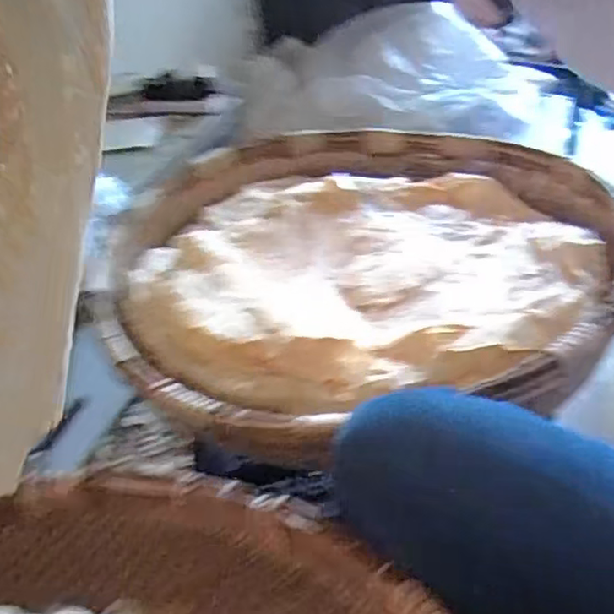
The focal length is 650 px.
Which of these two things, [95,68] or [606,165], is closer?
[95,68]

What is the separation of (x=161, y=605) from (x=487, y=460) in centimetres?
31.8

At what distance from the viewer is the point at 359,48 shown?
1.961 meters

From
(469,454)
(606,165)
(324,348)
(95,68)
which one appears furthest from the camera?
(606,165)

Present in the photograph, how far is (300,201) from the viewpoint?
38.84 inches

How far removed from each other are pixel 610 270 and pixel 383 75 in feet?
4.630

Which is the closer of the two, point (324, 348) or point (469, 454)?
point (469, 454)

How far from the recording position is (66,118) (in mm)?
334

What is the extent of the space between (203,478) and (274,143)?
26.88 inches

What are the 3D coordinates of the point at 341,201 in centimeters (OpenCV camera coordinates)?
(5.5, -16.3, 100.2)

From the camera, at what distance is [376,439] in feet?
1.778

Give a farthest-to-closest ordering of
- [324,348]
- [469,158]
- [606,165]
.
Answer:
[606,165] > [469,158] > [324,348]

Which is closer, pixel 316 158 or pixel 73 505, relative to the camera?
pixel 73 505

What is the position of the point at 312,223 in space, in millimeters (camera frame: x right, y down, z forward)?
(10, -123, 960)

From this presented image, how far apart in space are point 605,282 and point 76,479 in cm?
59.9

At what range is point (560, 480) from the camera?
526mm

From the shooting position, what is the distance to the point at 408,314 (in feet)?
2.481

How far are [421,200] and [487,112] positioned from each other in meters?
1.039

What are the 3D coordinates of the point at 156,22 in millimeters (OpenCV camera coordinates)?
(-457, -876, 2029)

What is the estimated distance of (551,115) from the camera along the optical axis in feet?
5.782

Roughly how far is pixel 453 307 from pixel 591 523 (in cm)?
29.9

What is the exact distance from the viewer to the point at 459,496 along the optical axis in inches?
21.54

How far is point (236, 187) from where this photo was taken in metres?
1.079
